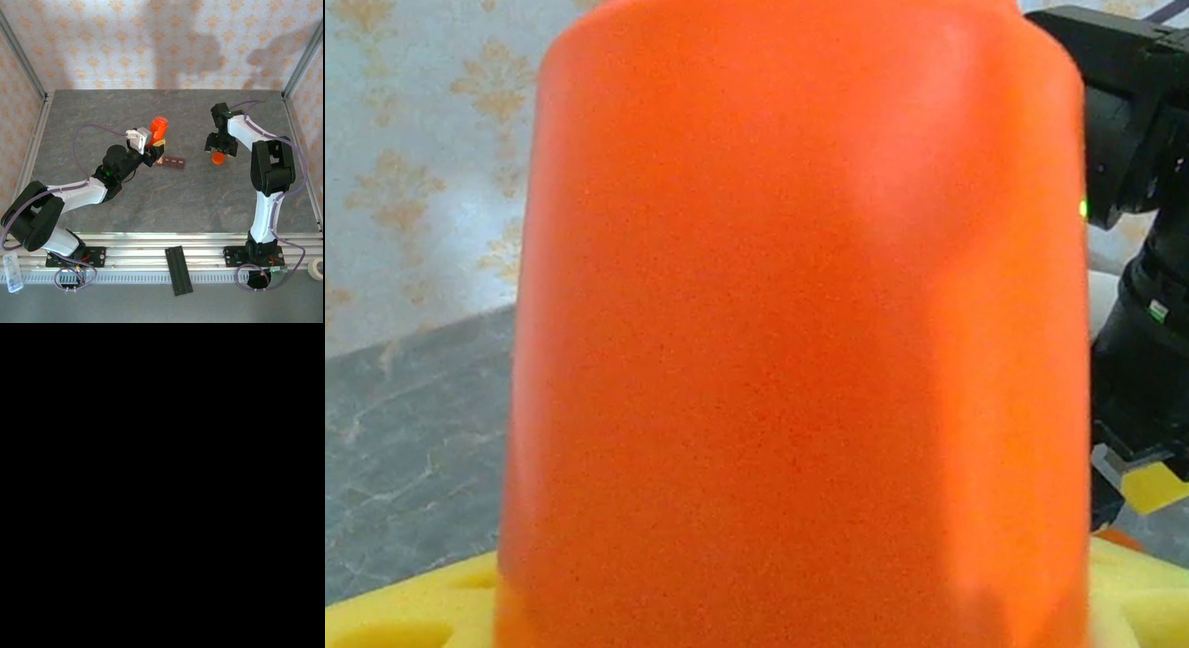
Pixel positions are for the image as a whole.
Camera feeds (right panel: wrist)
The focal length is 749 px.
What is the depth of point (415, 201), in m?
0.479
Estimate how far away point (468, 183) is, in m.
0.496
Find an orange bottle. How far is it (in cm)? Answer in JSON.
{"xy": [789, 325], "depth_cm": 5.1}
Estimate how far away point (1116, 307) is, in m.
0.287
